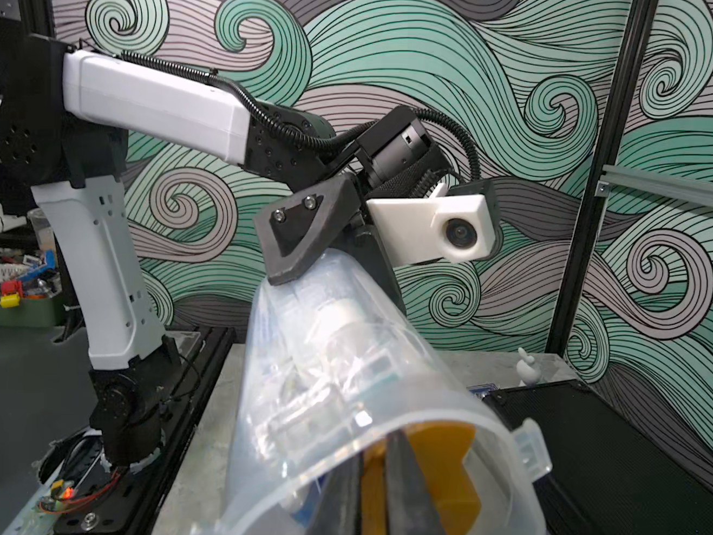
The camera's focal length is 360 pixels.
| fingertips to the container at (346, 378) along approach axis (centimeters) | 0.9 |
